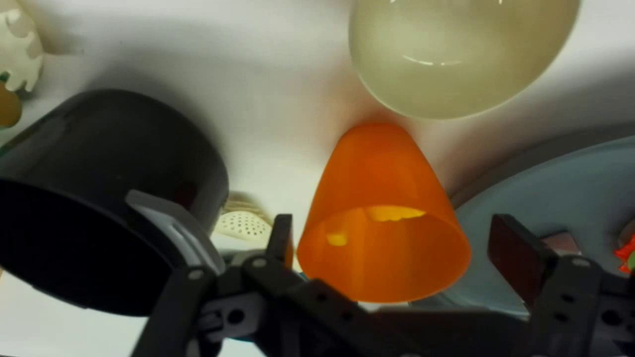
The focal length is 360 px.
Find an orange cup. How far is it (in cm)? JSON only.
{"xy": [379, 188], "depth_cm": 16.1}
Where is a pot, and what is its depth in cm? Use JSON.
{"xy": [123, 143], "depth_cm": 16.9}
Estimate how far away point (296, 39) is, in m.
0.182
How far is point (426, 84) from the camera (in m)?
0.165
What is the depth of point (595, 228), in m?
0.244
